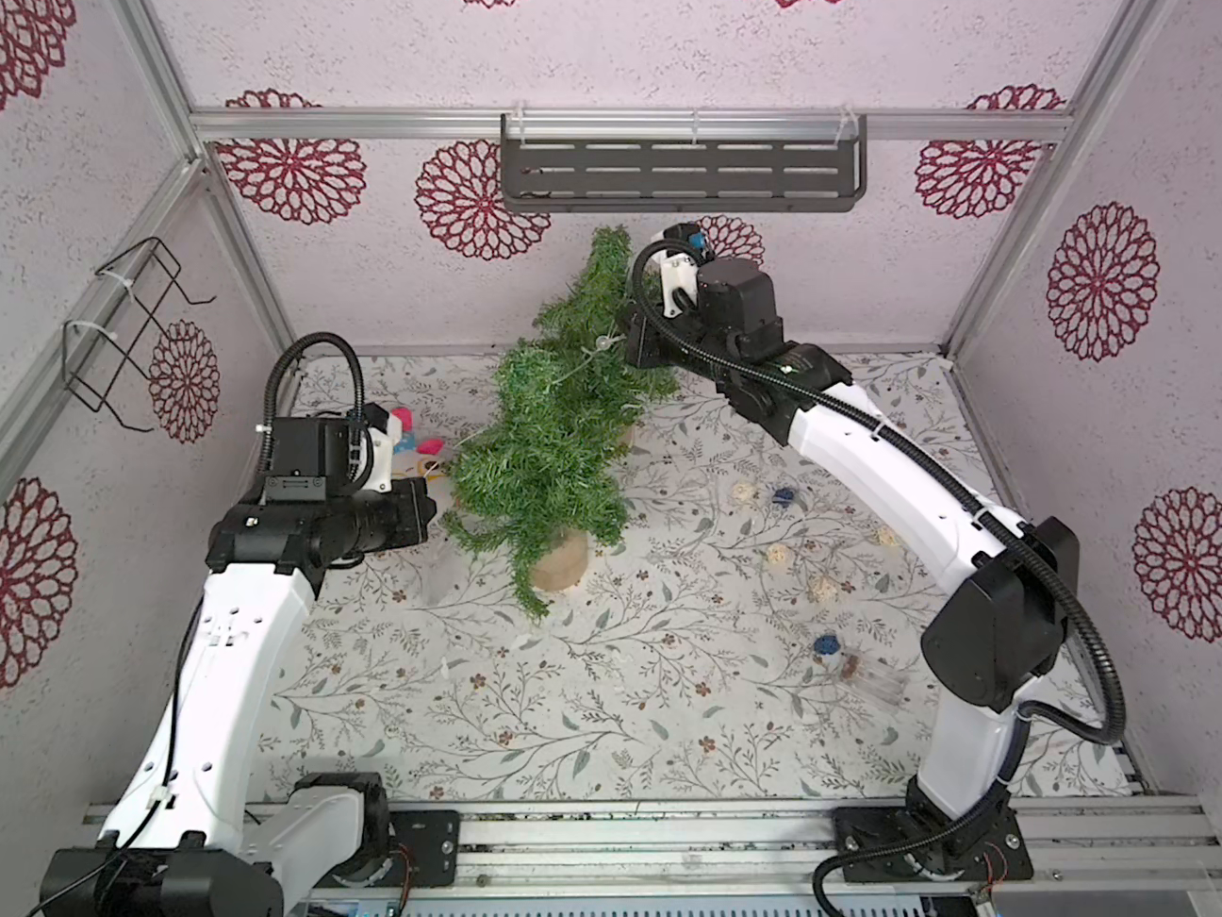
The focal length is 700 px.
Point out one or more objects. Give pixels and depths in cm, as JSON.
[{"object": "aluminium base rail", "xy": [751, 851], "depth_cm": 76.7}]
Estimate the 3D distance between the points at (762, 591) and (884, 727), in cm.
21.3
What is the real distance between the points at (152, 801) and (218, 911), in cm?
7.2
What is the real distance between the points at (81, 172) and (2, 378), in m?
0.26
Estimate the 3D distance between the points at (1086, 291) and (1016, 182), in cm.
19.7
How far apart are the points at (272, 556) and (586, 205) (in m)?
0.62
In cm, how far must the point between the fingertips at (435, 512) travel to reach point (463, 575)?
21.0
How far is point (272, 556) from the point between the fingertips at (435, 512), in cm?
27.3
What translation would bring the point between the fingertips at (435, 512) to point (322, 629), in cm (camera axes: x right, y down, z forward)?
-17.6, 17.0, 13.0
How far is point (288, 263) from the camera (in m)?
1.14
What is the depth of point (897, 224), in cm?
110.1
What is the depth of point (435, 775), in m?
0.81
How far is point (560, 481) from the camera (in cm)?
73.1
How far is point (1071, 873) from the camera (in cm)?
74.8
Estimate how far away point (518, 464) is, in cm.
75.0
